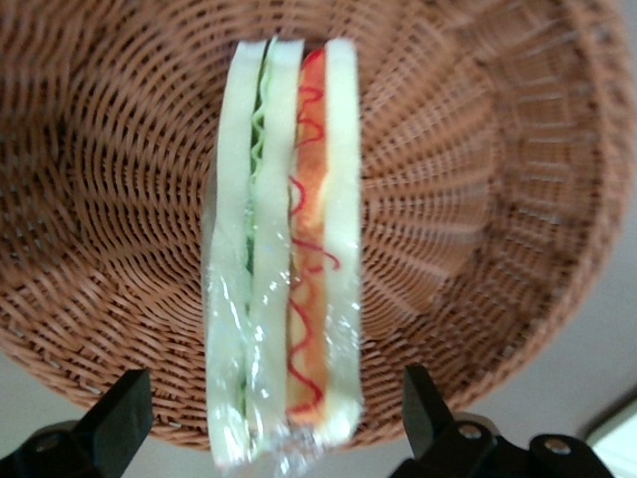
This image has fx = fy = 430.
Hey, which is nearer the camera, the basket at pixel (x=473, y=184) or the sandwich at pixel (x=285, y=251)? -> The sandwich
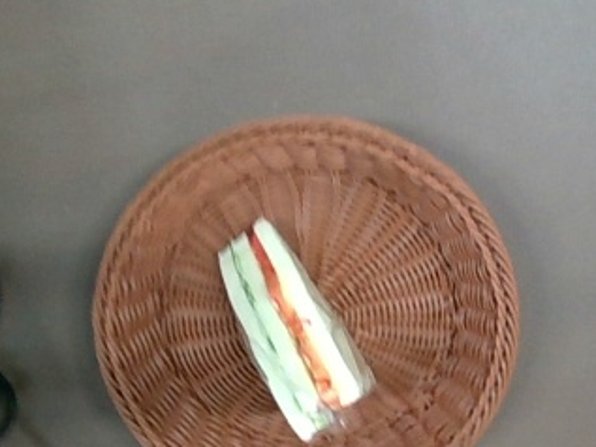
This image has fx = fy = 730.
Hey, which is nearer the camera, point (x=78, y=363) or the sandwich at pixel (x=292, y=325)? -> The sandwich at pixel (x=292, y=325)
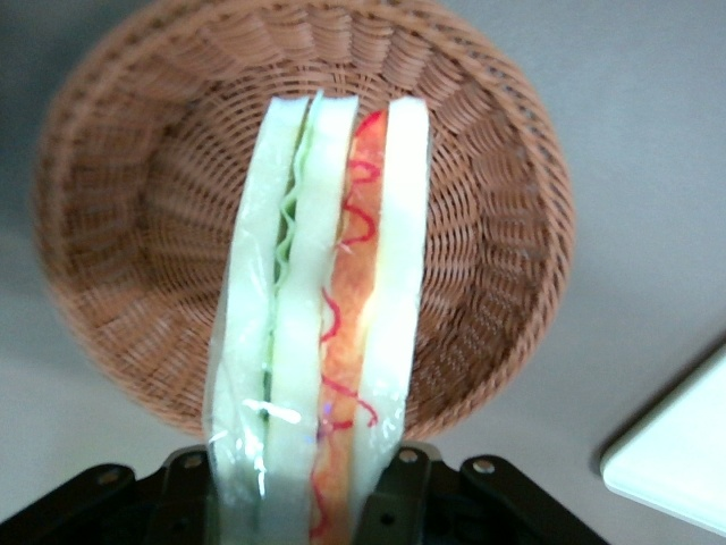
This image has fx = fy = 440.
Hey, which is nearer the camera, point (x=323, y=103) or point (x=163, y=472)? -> Point (x=163, y=472)
